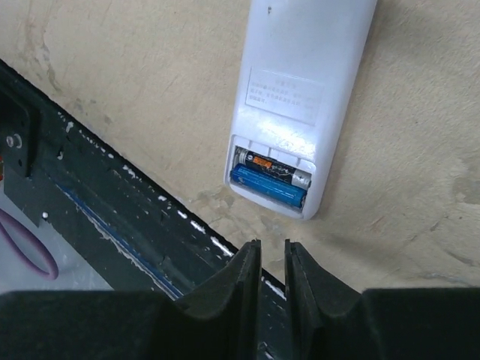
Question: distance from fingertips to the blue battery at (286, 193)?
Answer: 2.8 cm

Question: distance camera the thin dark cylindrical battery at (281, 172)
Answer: 16.3 cm

